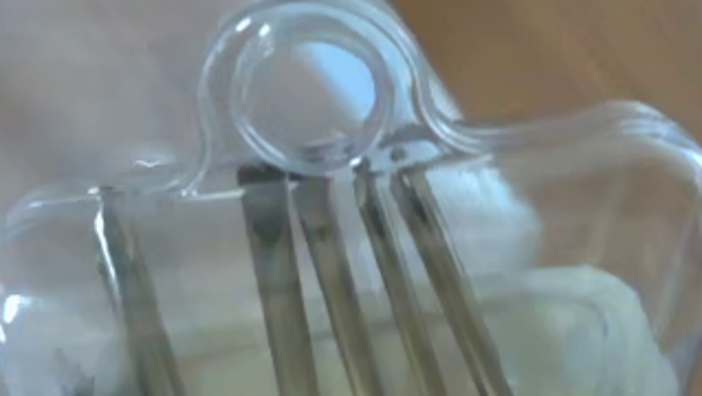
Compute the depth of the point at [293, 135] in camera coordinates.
Close to 330 mm.
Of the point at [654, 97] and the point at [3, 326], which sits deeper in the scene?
I think the point at [654, 97].
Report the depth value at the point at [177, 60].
Roughly 314 mm.
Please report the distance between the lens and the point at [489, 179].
349 mm or so.
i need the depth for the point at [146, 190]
Depth: 318 mm.
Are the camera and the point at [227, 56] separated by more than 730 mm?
No
